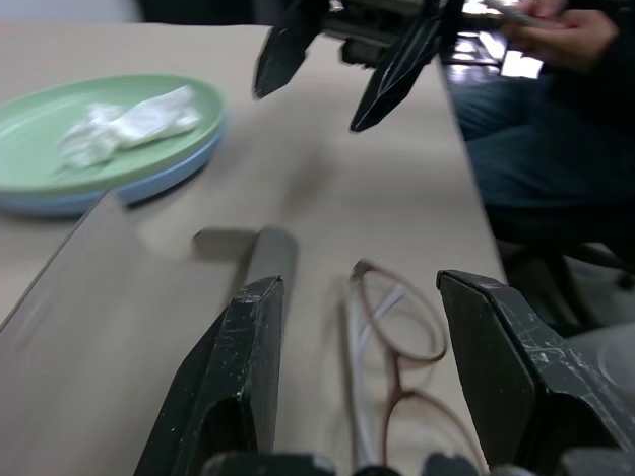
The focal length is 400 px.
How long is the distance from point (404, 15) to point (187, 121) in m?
0.174

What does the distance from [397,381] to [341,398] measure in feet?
0.083

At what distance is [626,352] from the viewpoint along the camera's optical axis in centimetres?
32.5

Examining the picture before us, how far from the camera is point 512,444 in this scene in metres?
0.066

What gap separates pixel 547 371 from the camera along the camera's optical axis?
0.202ft

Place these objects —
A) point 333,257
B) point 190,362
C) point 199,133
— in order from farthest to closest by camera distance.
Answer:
point 199,133
point 333,257
point 190,362

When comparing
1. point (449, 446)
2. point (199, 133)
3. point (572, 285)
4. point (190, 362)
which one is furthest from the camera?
point (572, 285)

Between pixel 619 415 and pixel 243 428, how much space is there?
2.16 inches

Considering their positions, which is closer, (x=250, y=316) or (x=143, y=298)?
(x=250, y=316)

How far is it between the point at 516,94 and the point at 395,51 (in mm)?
846

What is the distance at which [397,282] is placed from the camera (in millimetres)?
210

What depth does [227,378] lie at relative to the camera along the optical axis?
0.207 feet

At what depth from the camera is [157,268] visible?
0.209 metres

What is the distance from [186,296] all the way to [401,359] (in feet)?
0.351

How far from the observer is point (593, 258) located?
2.895ft

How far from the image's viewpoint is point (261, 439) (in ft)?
0.221

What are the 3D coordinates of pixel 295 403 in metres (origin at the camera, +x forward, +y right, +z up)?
(0.164, -0.009, -0.068)

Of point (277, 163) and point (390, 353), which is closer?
point (390, 353)

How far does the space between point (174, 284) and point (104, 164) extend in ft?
0.409

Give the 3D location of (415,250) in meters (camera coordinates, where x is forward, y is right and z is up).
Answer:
(0.227, 0.055, -0.007)

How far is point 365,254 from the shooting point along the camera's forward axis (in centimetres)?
22.4

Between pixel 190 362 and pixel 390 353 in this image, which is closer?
pixel 190 362

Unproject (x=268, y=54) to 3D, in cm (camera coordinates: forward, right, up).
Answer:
(20.3, -2.5, 9.3)
